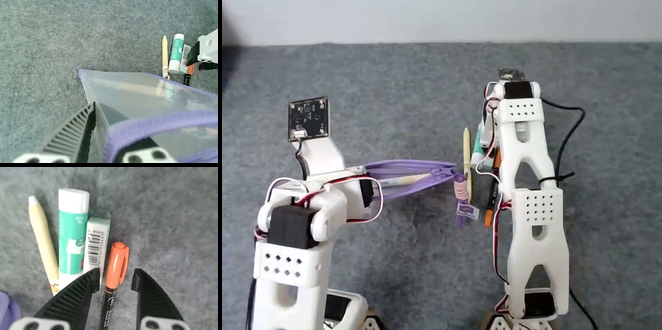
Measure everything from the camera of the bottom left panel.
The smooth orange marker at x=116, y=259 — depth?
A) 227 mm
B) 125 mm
B
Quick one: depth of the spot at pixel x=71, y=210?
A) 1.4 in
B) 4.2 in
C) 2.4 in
B
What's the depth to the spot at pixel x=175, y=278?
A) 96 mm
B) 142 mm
B
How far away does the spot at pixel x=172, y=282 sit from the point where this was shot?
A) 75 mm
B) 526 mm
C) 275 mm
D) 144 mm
D
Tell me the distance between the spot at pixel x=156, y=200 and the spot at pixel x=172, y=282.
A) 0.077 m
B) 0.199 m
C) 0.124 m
A
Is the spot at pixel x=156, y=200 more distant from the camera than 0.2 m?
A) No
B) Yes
A
